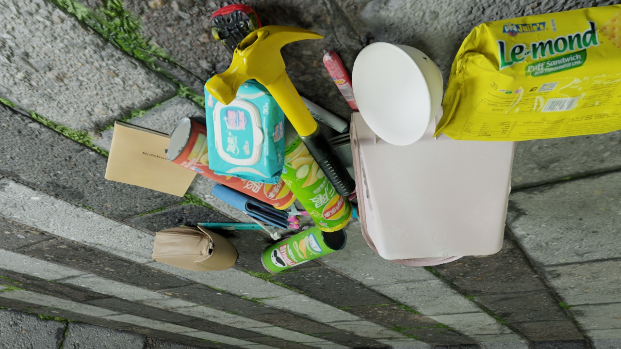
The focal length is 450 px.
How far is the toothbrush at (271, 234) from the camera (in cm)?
95.2
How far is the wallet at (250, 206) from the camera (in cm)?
80.9
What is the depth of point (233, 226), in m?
0.998
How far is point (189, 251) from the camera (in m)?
0.959
